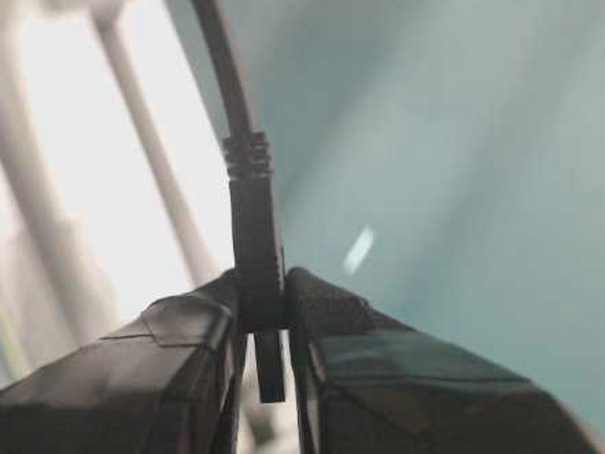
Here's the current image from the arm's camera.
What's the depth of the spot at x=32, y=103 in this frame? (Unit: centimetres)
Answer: 16.7 centimeters.
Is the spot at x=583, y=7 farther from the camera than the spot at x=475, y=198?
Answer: Yes.
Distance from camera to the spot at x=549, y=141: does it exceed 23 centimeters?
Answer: Yes.
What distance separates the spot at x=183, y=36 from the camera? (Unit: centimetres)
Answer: 22.8 centimeters.
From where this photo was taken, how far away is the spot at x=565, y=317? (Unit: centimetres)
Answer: 29.9 centimeters.
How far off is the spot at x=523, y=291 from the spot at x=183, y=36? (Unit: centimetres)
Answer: 14.1 centimeters.
